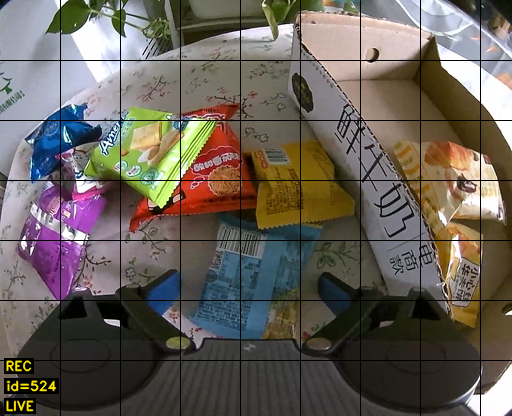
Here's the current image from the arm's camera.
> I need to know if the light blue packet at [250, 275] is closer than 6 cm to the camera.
No.
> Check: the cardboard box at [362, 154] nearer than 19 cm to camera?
Yes.
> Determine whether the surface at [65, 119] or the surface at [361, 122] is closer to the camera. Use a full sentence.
From the camera's viewpoint, the closer of the surface at [65, 119] and the surface at [361, 122] is the surface at [361, 122].
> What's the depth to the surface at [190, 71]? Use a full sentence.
The camera sees the surface at [190, 71] at a depth of 25.3 cm.
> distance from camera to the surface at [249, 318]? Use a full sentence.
Looking through the camera, the surface at [249, 318] is about 13.3 cm away.
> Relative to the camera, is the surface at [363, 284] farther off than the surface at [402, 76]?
No.
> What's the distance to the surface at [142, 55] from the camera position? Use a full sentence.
From the viewpoint of this photo, the surface at [142, 55] is 37.7 cm away.
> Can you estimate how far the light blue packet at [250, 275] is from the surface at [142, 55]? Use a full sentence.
A straight line from the surface at [142, 55] to the light blue packet at [250, 275] would be 50.0 cm long.
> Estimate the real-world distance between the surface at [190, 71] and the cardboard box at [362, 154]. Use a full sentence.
Measured in 3D, the distance from the surface at [190, 71] to the cardboard box at [362, 154] is 23.8 cm.
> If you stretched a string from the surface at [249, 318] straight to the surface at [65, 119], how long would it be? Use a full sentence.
The distance from the surface at [249, 318] to the surface at [65, 119] is 24.7 cm.
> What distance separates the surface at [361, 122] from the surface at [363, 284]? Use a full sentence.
Between the surface at [361, 122] and the surface at [363, 284], the distance is 10.9 cm.
